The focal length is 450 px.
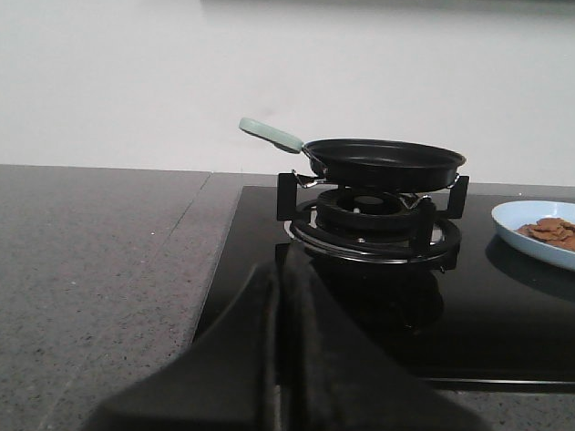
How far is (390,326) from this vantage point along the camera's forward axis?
31.1cm

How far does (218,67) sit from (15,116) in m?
0.329

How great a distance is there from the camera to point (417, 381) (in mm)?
63

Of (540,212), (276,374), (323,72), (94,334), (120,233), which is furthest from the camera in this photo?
(323,72)

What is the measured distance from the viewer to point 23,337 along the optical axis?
290mm

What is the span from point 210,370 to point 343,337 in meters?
0.024

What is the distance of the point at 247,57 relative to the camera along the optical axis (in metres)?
0.679

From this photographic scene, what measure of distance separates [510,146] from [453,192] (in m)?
0.324

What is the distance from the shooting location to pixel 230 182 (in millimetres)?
679

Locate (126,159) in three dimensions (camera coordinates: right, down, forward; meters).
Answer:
(-0.264, -0.091, 0.731)

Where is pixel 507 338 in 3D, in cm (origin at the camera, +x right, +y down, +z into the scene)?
(14.5, 8.1, 30.3)

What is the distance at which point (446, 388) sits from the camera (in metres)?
0.259

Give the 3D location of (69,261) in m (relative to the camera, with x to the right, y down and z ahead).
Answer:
(-0.192, 0.040, 0.399)

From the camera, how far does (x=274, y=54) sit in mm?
679

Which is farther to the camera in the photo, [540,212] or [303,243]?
[540,212]

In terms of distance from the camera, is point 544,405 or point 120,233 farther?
point 120,233

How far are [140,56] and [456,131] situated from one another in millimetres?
514

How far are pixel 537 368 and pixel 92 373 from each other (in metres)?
0.260

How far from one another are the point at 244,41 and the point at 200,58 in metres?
0.074

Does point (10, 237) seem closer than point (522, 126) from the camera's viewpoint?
Yes

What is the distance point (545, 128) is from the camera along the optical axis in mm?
729

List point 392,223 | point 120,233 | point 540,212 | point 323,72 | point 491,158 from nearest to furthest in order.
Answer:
1. point 392,223
2. point 120,233
3. point 540,212
4. point 323,72
5. point 491,158

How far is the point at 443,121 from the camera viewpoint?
0.721 m
